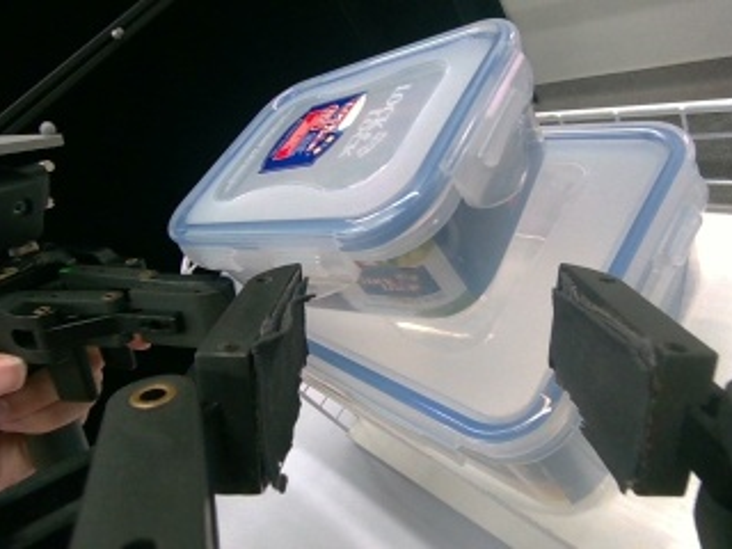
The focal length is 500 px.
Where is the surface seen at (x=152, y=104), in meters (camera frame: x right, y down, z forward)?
(-0.454, -0.364, 1.076)

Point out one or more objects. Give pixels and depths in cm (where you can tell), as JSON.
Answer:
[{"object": "larger lidded food container", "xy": [602, 216], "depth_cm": 15.2}, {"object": "small clear lidded food container", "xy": [362, 161]}]

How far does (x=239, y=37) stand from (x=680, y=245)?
1212mm

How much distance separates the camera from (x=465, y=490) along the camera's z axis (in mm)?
383

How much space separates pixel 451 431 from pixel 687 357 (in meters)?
0.080

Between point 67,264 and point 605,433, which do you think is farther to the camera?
point 67,264

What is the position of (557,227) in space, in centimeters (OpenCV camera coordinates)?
(6.2, -1.5, 15.9)

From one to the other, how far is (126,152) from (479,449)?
111.7 centimetres

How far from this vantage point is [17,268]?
0.712ft

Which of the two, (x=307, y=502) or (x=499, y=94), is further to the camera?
(x=307, y=502)

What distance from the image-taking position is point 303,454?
1.709ft

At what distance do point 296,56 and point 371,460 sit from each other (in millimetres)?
1079

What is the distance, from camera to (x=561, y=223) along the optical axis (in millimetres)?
159

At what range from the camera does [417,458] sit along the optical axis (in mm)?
426

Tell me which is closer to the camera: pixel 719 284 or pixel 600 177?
pixel 600 177

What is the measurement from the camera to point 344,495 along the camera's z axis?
0.461 m

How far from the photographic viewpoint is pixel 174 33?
107.3 centimetres

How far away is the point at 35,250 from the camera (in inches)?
9.25
